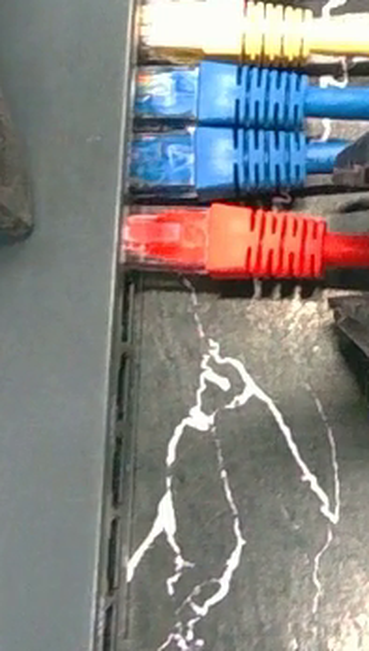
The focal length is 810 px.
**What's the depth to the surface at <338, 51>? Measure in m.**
0.168 m

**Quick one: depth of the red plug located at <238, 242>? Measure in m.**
0.153 m

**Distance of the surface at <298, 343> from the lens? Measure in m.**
0.164 m

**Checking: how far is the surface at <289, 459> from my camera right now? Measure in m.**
0.162 m

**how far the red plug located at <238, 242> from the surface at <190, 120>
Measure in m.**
0.027 m

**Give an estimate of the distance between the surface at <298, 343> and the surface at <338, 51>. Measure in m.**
0.064 m

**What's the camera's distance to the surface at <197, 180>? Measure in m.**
0.155 m

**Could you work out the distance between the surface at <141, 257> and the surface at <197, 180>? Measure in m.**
0.018 m

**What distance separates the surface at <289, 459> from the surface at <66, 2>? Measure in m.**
0.100 m

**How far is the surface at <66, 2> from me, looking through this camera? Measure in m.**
0.155 m

